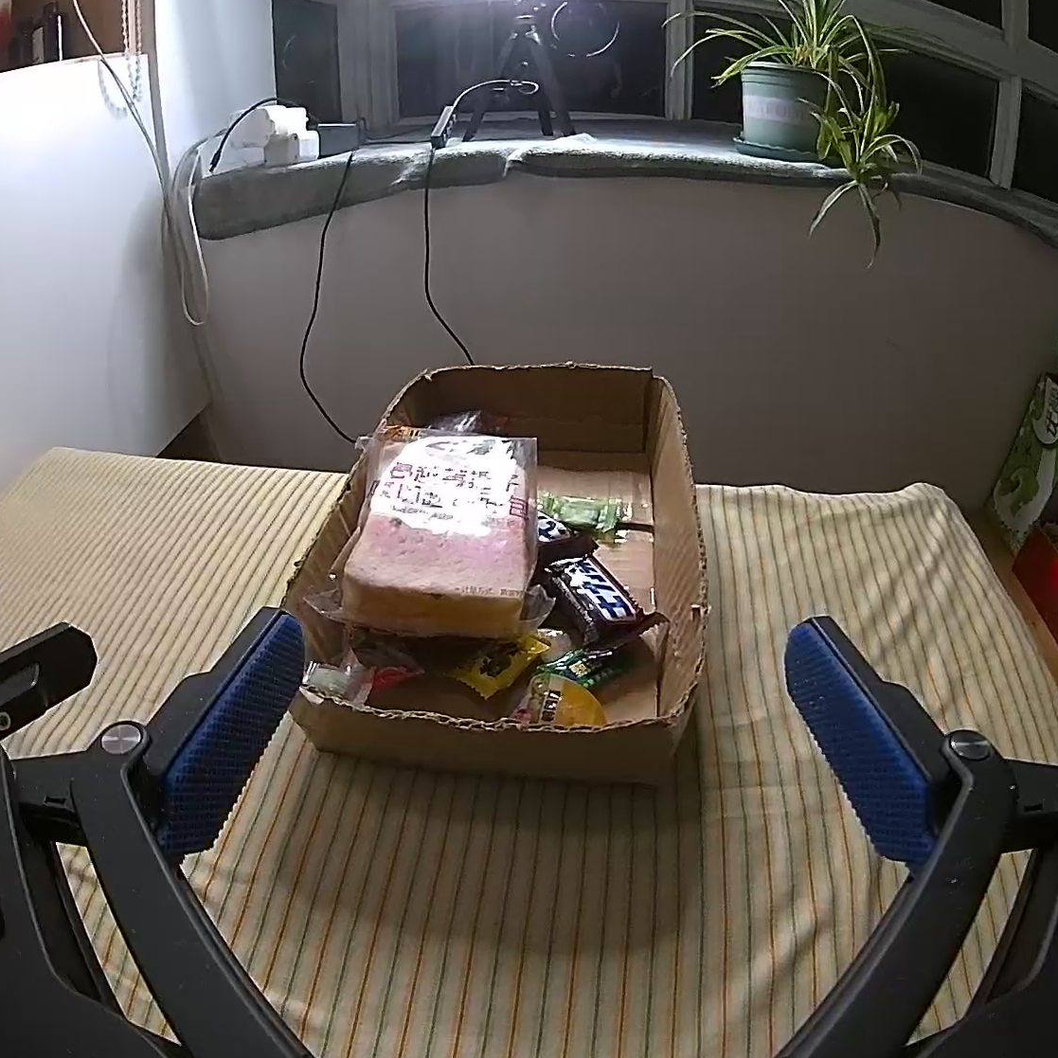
Ignore everything else; how wide is the pink label? [inches] Return JSON.
=> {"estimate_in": 3.2}
Which would the camera see as farther away: the pink label or the potted plant? Return JSON.
=> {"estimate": "potted plant"}
In this image, which is closer: the striped cloth or the cardboard box? Return JSON.
=> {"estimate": "striped cloth"}
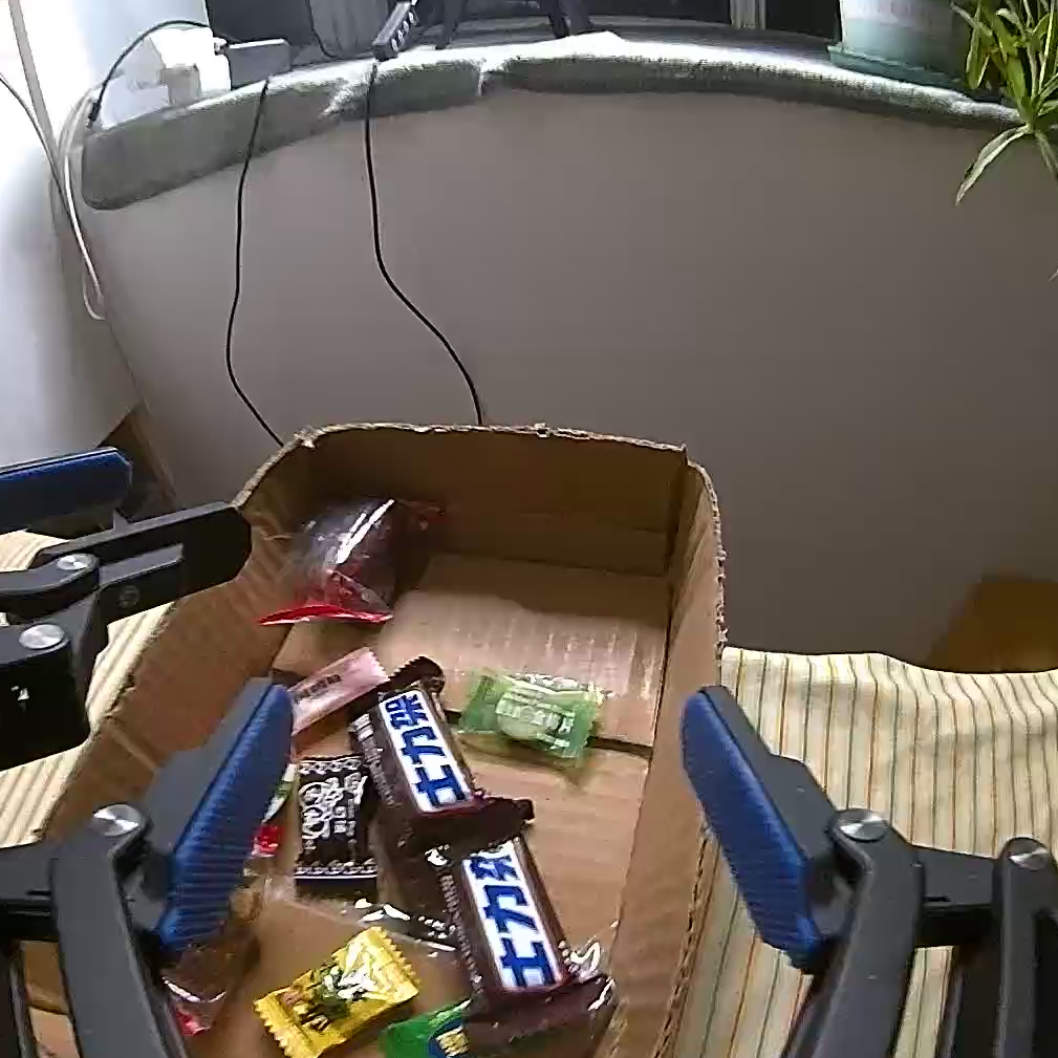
Which would the camera see as farther away: the black patterned packet or the bright green candy seen at (432, 1042)? Return JSON.
=> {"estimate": "black patterned packet"}
In this image, which is closer: the striped yellow cloth or the yellow candy seen at (338, 995)? Return JSON.
=> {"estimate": "yellow candy"}
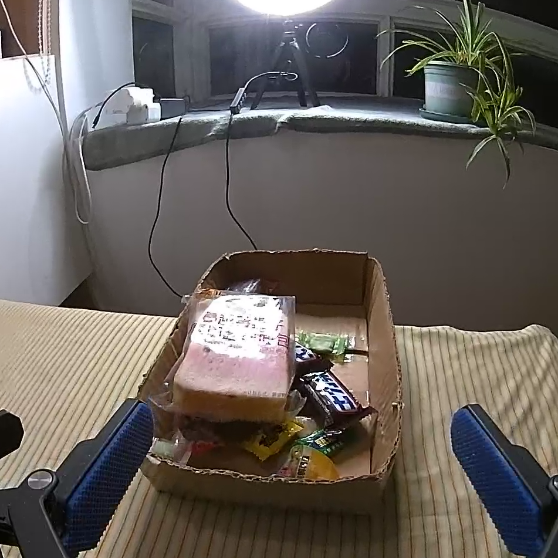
Which would the camera see as farther away: the potted plant or the bagged sponge cake? Return JSON.
=> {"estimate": "potted plant"}
